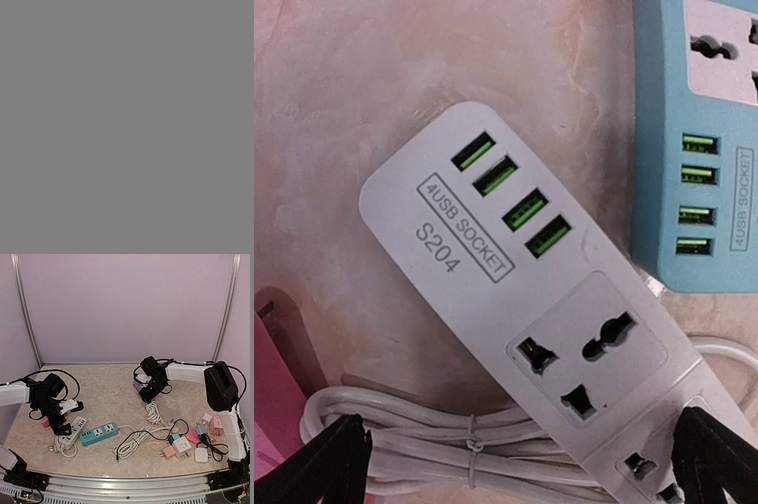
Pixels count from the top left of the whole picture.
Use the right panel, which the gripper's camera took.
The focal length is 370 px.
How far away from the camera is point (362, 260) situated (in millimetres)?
142

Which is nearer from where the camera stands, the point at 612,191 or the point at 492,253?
the point at 492,253

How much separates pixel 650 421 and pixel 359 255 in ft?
0.398

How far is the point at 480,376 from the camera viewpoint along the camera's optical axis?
0.149 metres

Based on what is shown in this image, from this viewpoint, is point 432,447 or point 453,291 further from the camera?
point 432,447

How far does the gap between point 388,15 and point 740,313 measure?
0.192 metres

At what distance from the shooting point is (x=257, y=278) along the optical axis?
5.82 inches

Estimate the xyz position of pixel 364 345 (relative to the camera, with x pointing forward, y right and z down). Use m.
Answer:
(0.150, -0.061, 0.041)

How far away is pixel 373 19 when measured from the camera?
0.123 meters

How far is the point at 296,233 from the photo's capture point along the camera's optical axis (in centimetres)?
14.2

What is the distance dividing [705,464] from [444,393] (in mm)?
110

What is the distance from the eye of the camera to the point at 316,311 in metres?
0.148

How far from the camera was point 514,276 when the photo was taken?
98mm

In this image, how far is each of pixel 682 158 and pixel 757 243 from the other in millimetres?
38

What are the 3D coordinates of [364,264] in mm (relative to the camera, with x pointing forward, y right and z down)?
(142, -57, 5)

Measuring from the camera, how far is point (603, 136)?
127 mm
